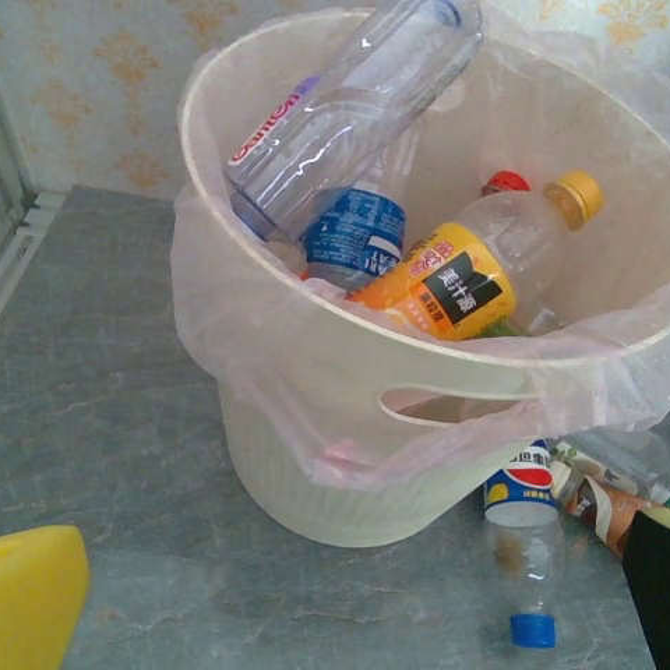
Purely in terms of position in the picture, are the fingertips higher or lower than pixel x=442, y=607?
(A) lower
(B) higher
(B)
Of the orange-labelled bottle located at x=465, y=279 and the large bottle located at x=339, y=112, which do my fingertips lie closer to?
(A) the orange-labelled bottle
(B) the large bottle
(A)
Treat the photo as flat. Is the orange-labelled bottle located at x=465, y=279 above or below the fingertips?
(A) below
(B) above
(B)
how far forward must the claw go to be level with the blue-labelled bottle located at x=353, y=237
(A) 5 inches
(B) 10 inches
(B)
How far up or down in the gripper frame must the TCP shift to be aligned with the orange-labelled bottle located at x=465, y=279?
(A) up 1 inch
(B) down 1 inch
(B)
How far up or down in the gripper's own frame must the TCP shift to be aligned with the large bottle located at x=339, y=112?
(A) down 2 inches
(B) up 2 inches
(B)
